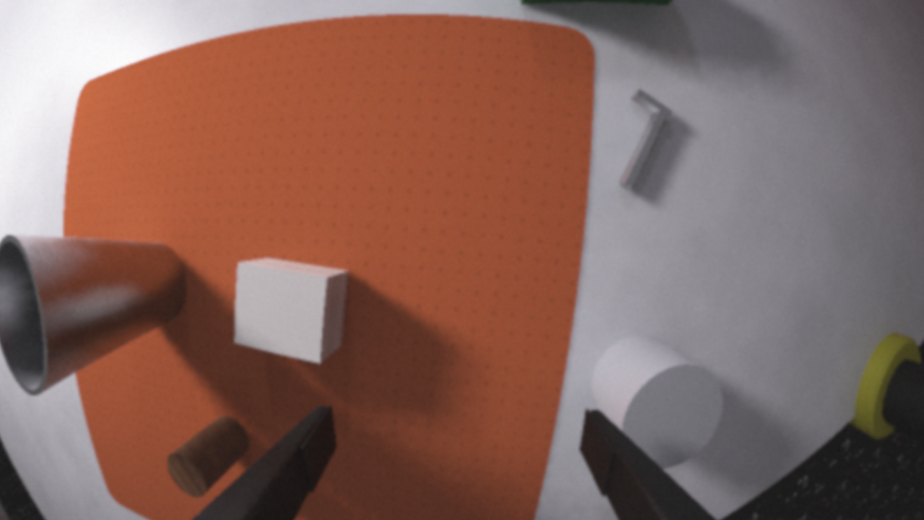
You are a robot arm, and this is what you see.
Along the approach direction, how far is the block located at [289, 309] past the fingertips? [cm]
The block located at [289, 309] is 4.2 centimeters ahead.
What planar move lines the claw up with the cylinder located at [209, 456], no forward motion? [cm]
It needs 14.0 centimeters to the left and 4.6 centimeters down.
How far ahead of the fingertips is the hex key located at [646, 137], measured along the gripper's pointing direction? [cm]
Around 5.9 centimeters to go.
nearest to the jaws — the cylinder located at [657, 398] or the cup located at [77, 302]?
Pretty sure it's the cylinder.
